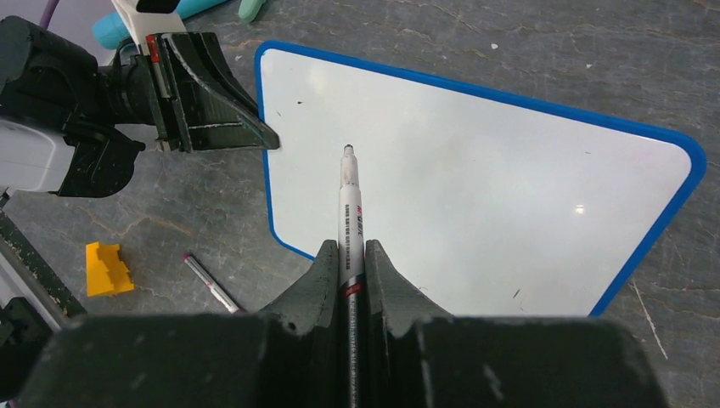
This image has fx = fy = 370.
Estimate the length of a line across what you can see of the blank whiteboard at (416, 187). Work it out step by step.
Real size ≈ 29.2 cm
Edge pixels: (265, 153), (652, 242)
Apparent size = √((652 − 265)² + (242 − 153)²) = 397 px
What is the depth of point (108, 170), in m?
0.36
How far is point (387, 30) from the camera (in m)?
0.44
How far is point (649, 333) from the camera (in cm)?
32.0
